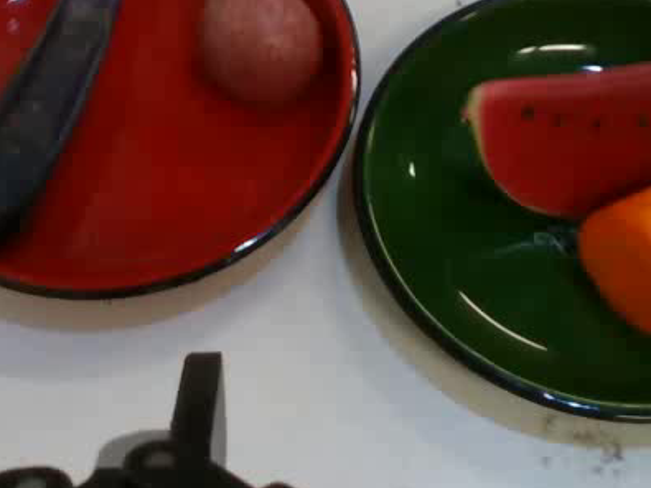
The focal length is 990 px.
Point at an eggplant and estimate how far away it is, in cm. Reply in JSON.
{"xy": [33, 107], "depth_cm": 46.8}
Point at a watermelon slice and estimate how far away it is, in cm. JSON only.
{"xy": [628, 132], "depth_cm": 41.7}
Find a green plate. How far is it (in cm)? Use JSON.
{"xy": [455, 272], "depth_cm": 45.3}
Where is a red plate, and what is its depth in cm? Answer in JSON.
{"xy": [144, 225], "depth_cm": 48.0}
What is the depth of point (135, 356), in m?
0.451
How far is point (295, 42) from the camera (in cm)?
46.9
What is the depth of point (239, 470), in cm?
42.4
